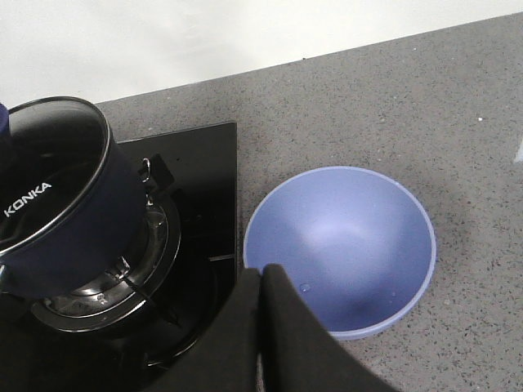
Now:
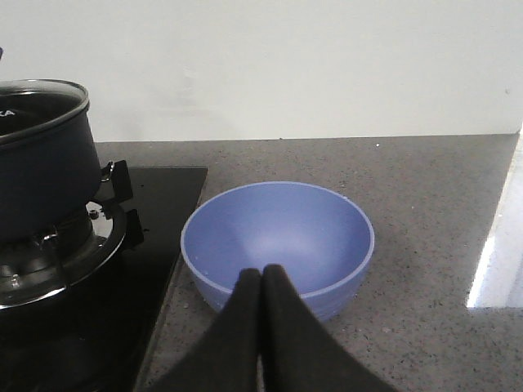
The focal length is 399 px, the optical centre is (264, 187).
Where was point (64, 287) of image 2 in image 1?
[145, 299]
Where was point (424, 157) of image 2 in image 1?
[470, 60]
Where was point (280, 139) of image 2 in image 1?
[303, 59]
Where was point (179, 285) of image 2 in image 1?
hidden
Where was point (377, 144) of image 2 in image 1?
[415, 48]
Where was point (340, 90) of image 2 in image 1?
out of view
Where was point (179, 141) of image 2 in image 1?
[195, 83]
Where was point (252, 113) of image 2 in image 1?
[268, 37]
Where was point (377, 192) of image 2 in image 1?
[421, 123]
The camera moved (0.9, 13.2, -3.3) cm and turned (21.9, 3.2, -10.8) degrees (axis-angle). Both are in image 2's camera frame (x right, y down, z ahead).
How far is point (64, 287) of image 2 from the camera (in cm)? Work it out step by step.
Same point in image 1: (145, 299)
Lens distortion: small
With the camera's turn undone = (145, 299) rotated by (-21.9, -3.2, 10.8) degrees = (53, 463)
Shift in y = 463 - 287 = 176 px
Pixels from centre = 463 - 187 = 276 px
Depth = (focal length * move down - pixels from centre * move ahead) / shift = (399 * 13.2 - 276 * (-3.3)) / 176 = (5266.8 - (-910.8)) / 176 = 6177.6 / 176 = 35.1 cm
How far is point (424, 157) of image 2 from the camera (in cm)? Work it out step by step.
Same point in image 1: (470, 60)
Lens distortion: small
With the camera's turn undone = (470, 60) rotated by (-21.9, -3.2, 10.8) degrees = (442, 253)
Shift in y = 253 - 157 = 96 px
Pixels from centre = 253 - 187 = 66 px
Depth = (focal length * move down - pixels from centre * move ahead) / shift = (399 * 13.2 - 66 * (-3.3)) / 96 = (5266.8 - (-217.8)) / 96 = 5484.6 / 96 = 57.1 cm
